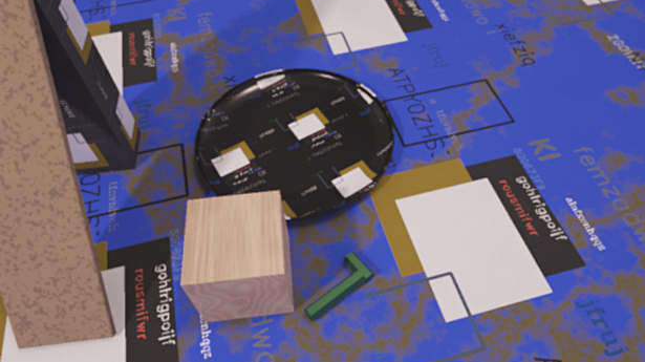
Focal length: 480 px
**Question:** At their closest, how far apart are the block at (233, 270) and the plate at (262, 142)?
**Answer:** 0.6 cm.

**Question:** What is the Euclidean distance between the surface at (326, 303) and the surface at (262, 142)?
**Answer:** 13.0 cm.

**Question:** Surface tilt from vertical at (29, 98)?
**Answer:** 38 deg.

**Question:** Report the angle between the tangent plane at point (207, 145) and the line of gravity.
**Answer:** 65 deg.

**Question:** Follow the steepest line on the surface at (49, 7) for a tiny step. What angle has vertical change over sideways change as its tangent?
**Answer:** 90 deg.

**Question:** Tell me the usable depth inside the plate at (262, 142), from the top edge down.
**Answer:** 0.7 cm.

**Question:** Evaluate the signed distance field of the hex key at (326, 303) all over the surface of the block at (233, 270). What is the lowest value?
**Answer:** 0.6 cm.

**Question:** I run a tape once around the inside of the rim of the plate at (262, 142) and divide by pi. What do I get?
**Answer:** 13.4 cm.

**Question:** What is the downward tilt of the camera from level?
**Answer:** 53 deg.

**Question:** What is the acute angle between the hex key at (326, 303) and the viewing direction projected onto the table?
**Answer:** 56 deg.

